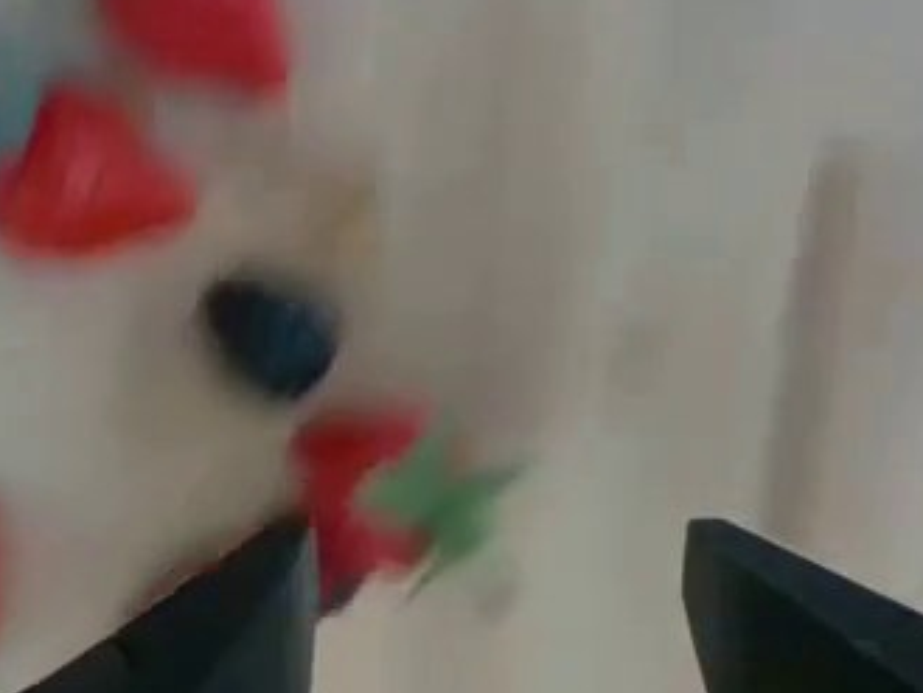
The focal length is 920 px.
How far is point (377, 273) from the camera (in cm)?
18.9
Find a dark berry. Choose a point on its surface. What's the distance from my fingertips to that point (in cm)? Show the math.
Where the fingertips would meet: pixel (528, 562), depth ≈ 10.9 cm
Dark berry: pixel (270, 335), depth ≈ 18.4 cm
Forward = object depth - fingertip depth = 18.4 - 10.9 = 7.5 cm
Right of the fingertips ≈ -4.5 cm
Down from the fingertips ≈ -3.3 cm
Straight-line distance = √(forward² + right² + down²) = √(7.5² + (-4.5)² + (-3.3)²) = 9.3 cm
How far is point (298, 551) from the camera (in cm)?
9.6
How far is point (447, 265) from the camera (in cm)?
19.0
